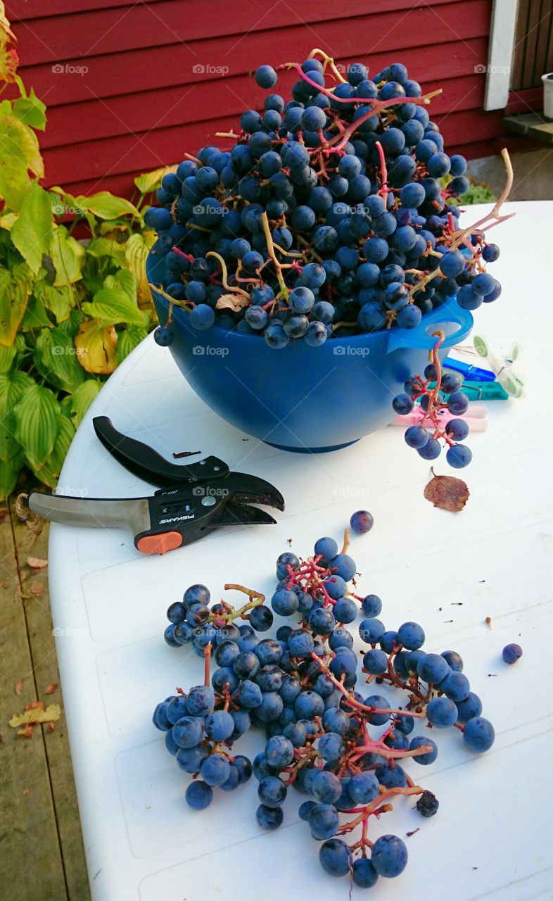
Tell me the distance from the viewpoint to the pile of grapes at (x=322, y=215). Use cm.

77.5

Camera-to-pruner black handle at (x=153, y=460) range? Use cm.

88.4

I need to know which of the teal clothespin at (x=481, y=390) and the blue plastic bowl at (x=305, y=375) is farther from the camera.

teal clothespin

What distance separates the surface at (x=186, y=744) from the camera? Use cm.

66.0

